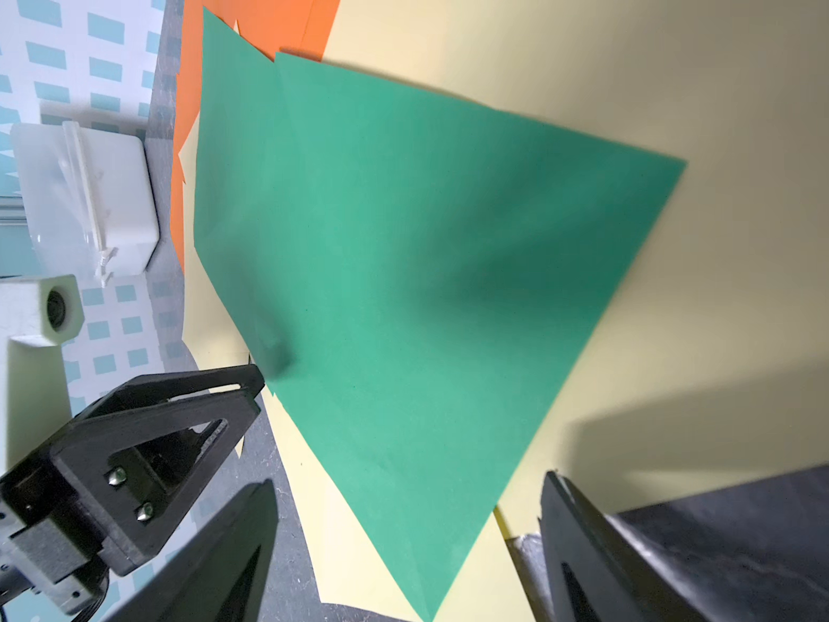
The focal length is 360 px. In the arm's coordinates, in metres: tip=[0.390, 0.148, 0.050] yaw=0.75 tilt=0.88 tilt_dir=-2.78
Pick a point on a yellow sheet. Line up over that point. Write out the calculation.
Yellow sheet: pixel (747, 368)
Spot straight below the gripper: (489, 456)
Gap right in the picture ≈ 0.058 m
Gap up in the picture ≈ 0.043 m
Picture right, in the arm's axes = (cos(yaw), sin(yaw)) = (cos(0.75), sin(0.75)) = (0.732, 0.682)
Picture up, in the arm's axes = (-sin(yaw), cos(yaw)) = (-0.682, 0.732)
Move = gap right * picture right + gap up * picture up = 0.058 * (0.732, 0.682) + 0.043 * (-0.682, 0.732) = (0.013, 0.071) m
New position = tip + move = (0.390, 0.148) + (0.013, 0.071) = (0.403, 0.219) m
Distance to move = sqrt(0.013^2 + 0.071^2) = 0.072 m
Lined up before moving (within 0.02 m)? 0.072 >= 0.02, so no
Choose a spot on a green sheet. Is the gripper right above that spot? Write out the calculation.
Green sheet: pixel (418, 233)
Spot straight below the gripper: (489, 456)
Gap right in the picture ≈ -0.032 m
Gap up in the picture ≈ 0.070 m
Picture right, in the arm's axes = (cos(yaw), sin(yaw)) = (cos(0.75), sin(0.75)) = (0.732, 0.682)
Picture up, in the arm's axes = (-sin(yaw), cos(yaw)) = (-0.682, 0.732)
Move = gap right * picture right + gap up * picture up = -0.032 * (0.732, 0.682) + 0.070 * (-0.682, 0.732) = (-0.071, 0.029) m
New position = tip + move = (0.390, 0.148) + (-0.071, 0.029) = (0.319, 0.177) m
Distance to move = sqrt((-0.071)^2 + 0.029^2) = 0.077 m
Lined up (within 0.02 m)? 0.077 >= 0.02, so no
